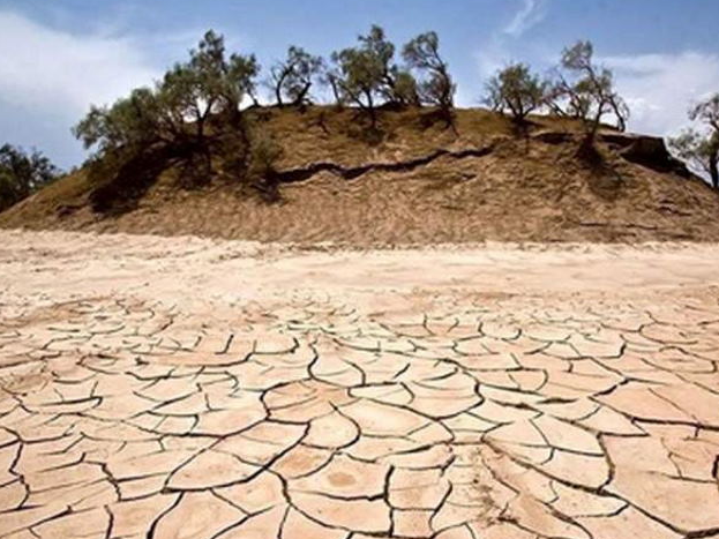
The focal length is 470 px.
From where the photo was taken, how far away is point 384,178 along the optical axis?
19.5 meters

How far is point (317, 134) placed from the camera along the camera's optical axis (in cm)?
2371

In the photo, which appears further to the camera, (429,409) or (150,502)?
(429,409)

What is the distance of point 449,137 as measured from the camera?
71.4 feet

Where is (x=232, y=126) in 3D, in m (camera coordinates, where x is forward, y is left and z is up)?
(24.34, 6.39, 7.29)

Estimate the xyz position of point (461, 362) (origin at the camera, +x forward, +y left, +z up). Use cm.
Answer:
(404, -90, -82)

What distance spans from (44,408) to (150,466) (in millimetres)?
1319

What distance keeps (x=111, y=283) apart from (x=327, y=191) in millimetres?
11719

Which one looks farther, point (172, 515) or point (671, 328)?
point (671, 328)

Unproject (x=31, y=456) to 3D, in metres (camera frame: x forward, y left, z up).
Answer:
(2.89, 1.92, -1.10)

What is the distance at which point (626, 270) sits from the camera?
28.5ft

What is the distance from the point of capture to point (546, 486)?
2.36 metres

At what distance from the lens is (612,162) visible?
718 inches

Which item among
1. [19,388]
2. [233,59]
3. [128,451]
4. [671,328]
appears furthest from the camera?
[233,59]

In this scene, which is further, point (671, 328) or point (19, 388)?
point (671, 328)

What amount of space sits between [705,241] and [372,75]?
18.1 meters

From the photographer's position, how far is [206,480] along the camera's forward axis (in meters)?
2.58

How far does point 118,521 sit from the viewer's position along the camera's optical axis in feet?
7.53

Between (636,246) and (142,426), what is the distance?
1308 centimetres

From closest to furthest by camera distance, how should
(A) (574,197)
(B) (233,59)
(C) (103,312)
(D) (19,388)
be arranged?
(D) (19,388) < (C) (103,312) < (A) (574,197) < (B) (233,59)

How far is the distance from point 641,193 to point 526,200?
14.0 ft

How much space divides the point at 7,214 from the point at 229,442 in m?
23.9

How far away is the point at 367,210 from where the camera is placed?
676 inches
